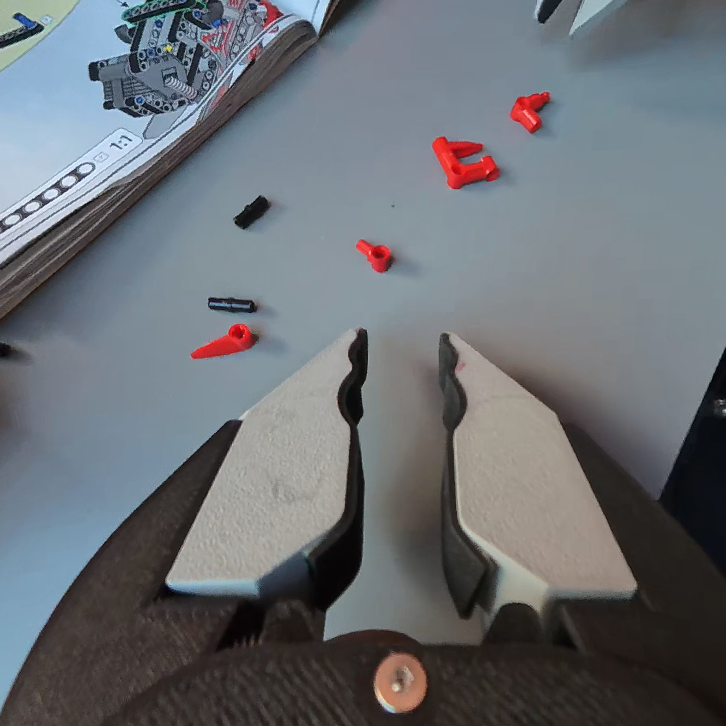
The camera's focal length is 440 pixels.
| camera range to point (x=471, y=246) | 18.7 centimeters. |
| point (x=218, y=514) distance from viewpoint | 7.6 centimeters. |
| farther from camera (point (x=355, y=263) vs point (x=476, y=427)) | Point (x=355, y=263). |
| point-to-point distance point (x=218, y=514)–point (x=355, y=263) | 12.8 centimeters. |
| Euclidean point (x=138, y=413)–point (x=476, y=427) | 12.4 centimeters. |
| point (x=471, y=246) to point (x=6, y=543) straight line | 19.4 centimeters. |
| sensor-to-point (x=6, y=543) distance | 14.7 centimeters. |
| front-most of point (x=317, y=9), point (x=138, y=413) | Point (x=138, y=413). |
